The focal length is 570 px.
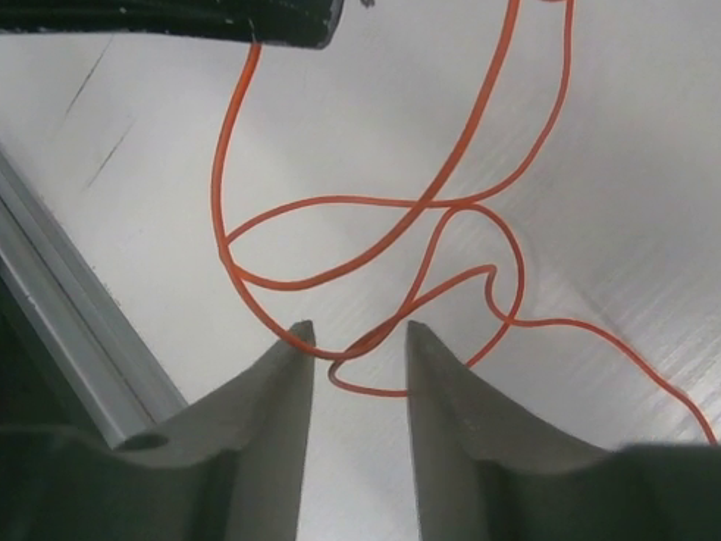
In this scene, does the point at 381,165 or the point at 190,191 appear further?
the point at 190,191

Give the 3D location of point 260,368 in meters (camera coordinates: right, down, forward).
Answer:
(-0.019, 0.019, 0.111)

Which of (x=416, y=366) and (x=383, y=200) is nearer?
(x=416, y=366)

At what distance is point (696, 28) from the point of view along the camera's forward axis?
0.18 m

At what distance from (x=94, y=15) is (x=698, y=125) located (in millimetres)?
170

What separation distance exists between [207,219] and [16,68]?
157 mm

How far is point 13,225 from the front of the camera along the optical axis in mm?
297

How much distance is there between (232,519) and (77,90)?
28.1 cm

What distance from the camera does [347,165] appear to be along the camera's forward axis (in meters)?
0.22

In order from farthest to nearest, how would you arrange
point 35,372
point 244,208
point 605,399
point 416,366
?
point 35,372, point 244,208, point 605,399, point 416,366

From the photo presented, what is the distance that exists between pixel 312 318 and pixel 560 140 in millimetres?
110

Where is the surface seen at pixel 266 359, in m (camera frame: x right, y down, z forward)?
(-0.019, 0.018, 0.118)

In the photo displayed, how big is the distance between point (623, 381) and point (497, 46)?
0.12m

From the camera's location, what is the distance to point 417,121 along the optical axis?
0.692 feet

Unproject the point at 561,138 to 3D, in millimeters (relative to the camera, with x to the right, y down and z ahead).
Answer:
(67, -44, 190)

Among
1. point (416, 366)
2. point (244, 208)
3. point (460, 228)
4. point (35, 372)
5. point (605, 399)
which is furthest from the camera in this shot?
point (35, 372)

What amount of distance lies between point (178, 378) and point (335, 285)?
86 mm

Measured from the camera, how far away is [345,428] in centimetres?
21.5

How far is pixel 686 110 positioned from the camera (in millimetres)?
176

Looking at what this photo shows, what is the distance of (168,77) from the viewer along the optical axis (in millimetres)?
260

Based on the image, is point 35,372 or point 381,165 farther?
point 35,372

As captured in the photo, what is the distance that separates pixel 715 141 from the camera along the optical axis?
173 millimetres

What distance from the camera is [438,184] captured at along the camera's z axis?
206 mm
